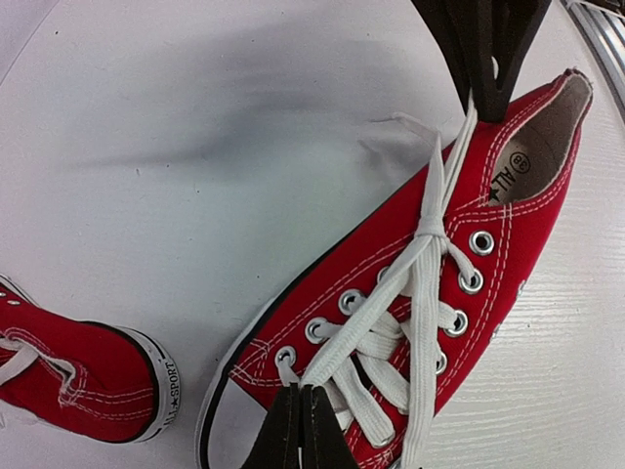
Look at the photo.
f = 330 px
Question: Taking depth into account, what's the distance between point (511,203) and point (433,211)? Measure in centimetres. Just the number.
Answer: 3.4

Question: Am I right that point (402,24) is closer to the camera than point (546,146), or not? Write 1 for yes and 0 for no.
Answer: 0

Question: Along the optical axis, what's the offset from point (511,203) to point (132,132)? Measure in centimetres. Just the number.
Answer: 10.6

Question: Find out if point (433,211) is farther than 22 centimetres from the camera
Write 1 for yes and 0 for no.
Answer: 0

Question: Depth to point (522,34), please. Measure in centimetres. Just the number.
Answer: 10.6

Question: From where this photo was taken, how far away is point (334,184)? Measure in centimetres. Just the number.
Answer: 18.3

